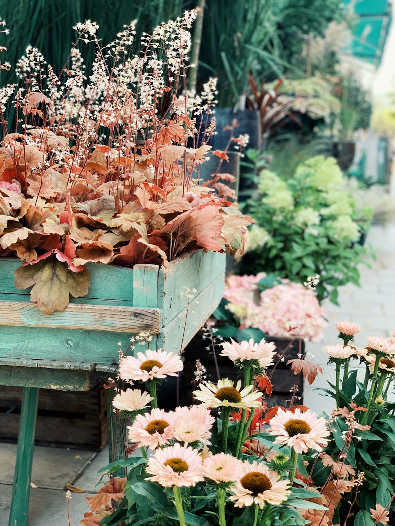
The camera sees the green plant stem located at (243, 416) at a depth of 1.38 meters.
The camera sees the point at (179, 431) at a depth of 1.25 meters.
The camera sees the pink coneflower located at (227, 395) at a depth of 1.30 meters.
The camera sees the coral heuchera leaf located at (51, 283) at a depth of 1.47 meters.
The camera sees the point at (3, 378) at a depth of 1.56 meters.
